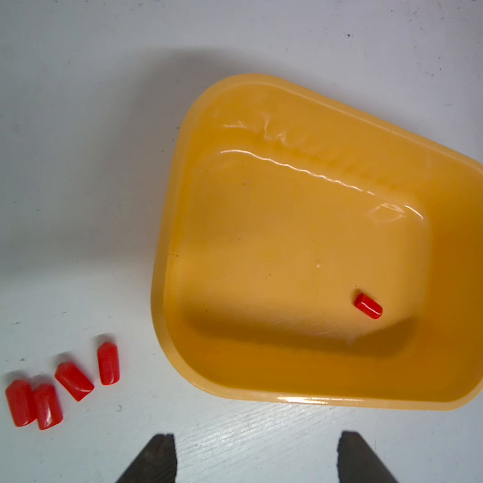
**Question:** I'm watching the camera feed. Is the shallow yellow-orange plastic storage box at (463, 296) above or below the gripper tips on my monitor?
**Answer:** above

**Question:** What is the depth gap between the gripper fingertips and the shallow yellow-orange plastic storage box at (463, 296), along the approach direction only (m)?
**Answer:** 0.162 meters

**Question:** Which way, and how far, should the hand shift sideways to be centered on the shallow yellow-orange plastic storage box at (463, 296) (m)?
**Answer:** right: 0.172 meters

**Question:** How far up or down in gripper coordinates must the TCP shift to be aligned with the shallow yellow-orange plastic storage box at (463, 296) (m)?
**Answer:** down: 0.047 meters

